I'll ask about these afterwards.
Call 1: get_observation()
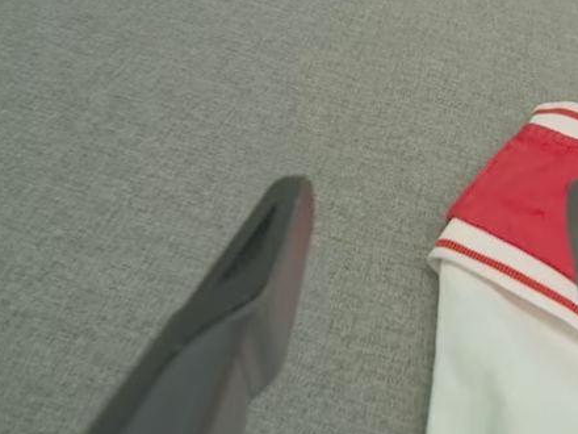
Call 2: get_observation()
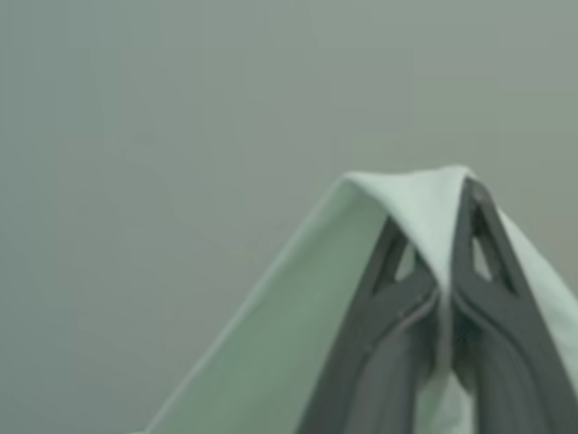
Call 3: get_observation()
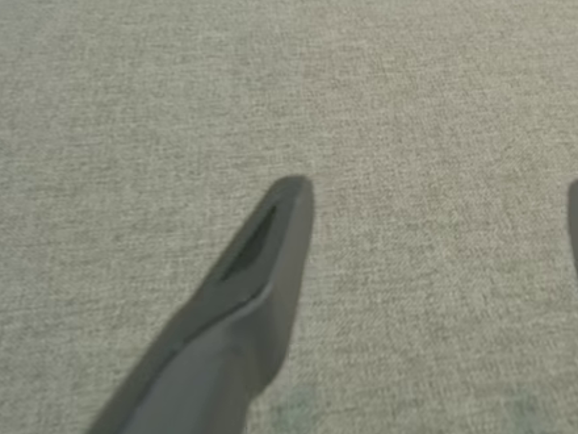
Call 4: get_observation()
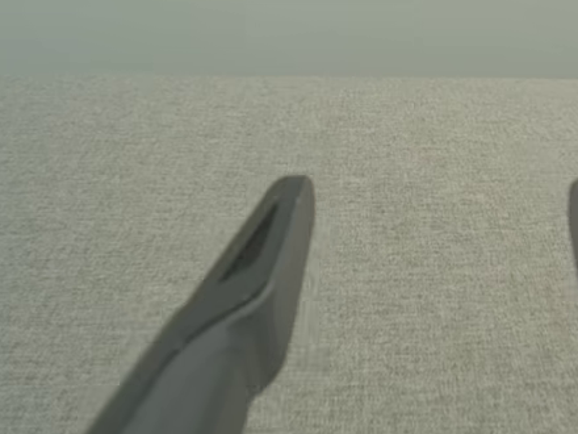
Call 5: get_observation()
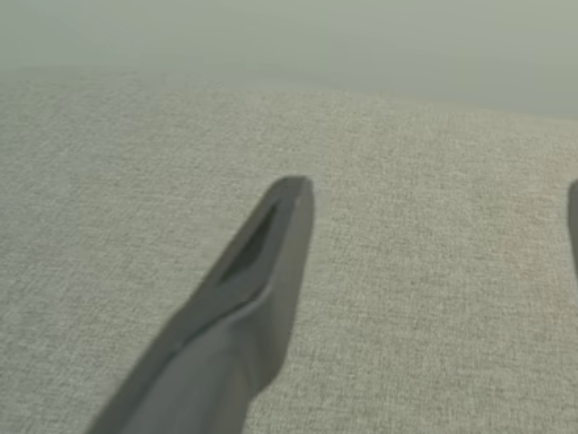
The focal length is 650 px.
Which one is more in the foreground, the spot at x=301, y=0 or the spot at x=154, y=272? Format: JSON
{"estimate": "spot at x=154, y=272"}
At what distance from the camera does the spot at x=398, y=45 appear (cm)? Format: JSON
{"estimate_cm": 73.0}
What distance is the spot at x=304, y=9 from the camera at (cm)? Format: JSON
{"estimate_cm": 73.6}
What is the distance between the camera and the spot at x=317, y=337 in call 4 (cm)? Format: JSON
{"estimate_cm": 21.1}
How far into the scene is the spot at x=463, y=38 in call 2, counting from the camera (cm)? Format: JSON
{"estimate_cm": 43.6}
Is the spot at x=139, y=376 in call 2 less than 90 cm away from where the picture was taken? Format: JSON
{"estimate": true}
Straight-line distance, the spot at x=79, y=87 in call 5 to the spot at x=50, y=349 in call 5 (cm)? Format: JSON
{"estimate_cm": 25.3}
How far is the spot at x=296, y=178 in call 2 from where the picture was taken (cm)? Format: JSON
{"estimate_cm": 46.7}
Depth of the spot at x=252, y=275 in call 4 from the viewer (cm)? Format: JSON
{"estimate_cm": 8.5}
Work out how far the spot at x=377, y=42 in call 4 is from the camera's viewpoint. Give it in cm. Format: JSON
{"estimate_cm": 65.2}
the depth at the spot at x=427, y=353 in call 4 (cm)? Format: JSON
{"estimate_cm": 20.1}
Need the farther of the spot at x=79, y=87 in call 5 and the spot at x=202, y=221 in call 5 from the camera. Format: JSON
{"estimate": "spot at x=79, y=87 in call 5"}
